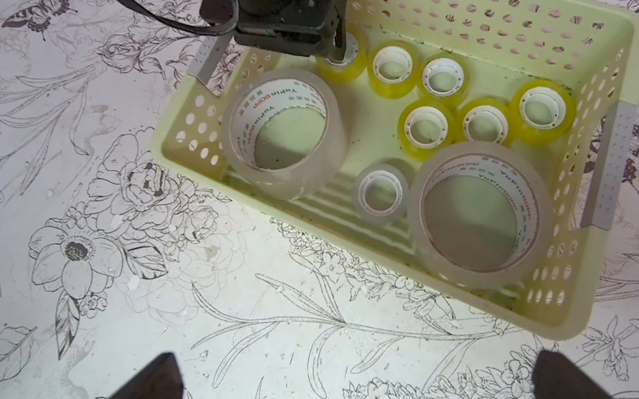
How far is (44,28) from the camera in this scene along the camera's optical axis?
43.8 centimetres

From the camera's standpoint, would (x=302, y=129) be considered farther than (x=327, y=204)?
Yes

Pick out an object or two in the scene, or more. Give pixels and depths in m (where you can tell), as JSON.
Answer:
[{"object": "small yellow roll", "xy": [353, 64]}, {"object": "storage box", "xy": [626, 31], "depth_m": 0.217}]

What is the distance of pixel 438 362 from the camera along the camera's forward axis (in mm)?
276

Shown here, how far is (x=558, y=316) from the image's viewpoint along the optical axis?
7.80 inches

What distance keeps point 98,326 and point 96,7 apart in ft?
1.056

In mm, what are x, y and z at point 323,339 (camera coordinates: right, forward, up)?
(5, 298, -101)

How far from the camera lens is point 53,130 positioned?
0.400 meters

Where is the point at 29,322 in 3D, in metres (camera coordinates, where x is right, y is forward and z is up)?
(-0.246, 0.356, -0.097)

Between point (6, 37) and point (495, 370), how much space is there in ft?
1.933

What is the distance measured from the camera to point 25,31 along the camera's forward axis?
0.442 m

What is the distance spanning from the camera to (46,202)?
38.1 centimetres

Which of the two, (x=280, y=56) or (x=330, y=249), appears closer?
(x=330, y=249)

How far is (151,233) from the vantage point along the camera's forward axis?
0.351 m

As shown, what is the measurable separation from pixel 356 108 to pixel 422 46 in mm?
85

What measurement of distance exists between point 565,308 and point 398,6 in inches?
9.85

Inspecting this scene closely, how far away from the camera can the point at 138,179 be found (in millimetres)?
366

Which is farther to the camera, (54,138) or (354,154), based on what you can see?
(54,138)
